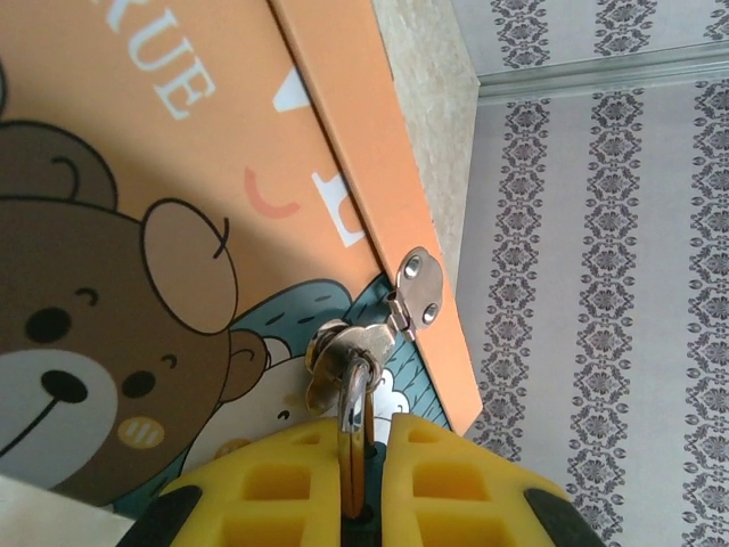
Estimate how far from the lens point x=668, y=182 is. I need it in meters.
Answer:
0.643m
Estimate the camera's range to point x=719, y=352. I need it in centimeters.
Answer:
57.6cm
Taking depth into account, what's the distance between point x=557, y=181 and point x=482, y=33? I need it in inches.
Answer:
10.1in
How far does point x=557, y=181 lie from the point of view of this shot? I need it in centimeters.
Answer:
71.2cm
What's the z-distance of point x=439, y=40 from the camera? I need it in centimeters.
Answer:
53.7cm
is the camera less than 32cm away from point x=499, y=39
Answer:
No
